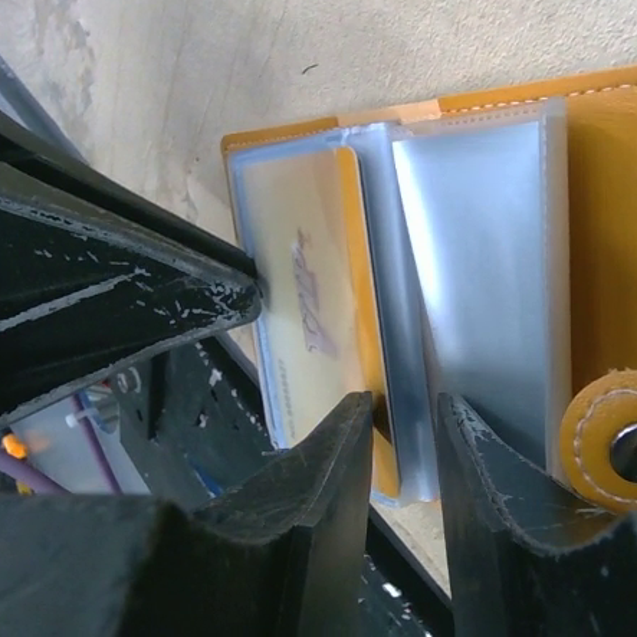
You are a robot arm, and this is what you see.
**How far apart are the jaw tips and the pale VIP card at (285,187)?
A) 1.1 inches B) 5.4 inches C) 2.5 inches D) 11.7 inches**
C

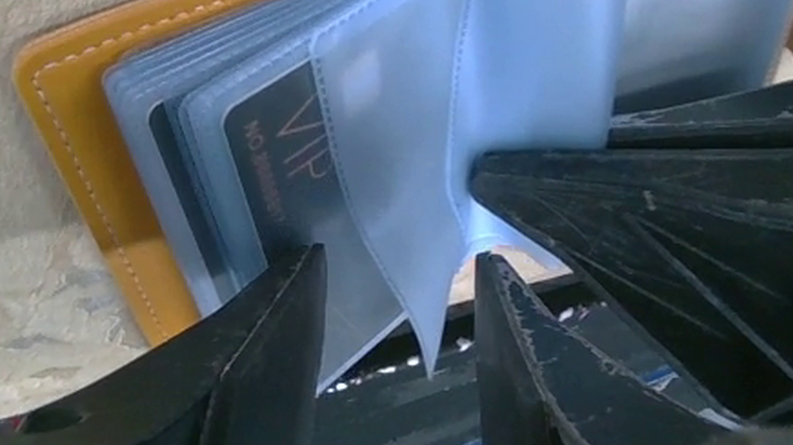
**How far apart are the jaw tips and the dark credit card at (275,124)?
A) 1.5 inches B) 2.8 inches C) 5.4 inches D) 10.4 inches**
A

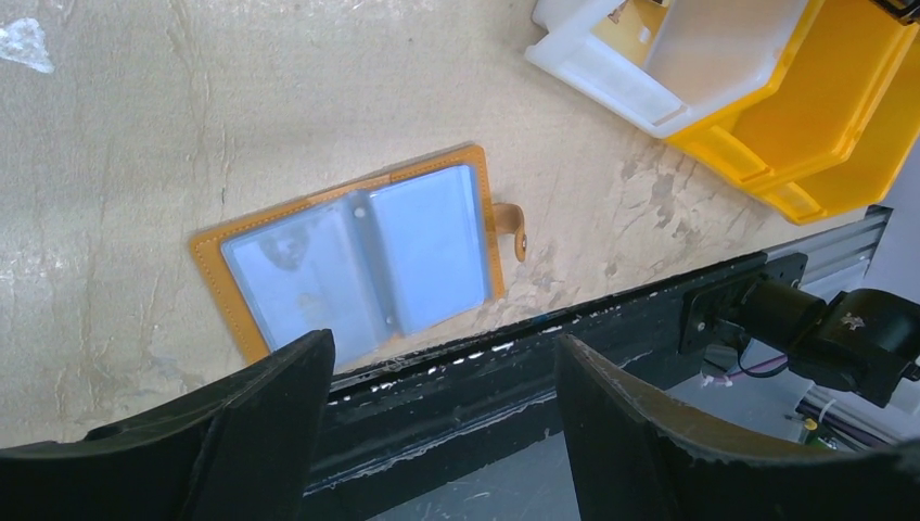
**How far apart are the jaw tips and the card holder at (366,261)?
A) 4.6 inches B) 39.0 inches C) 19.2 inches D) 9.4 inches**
A

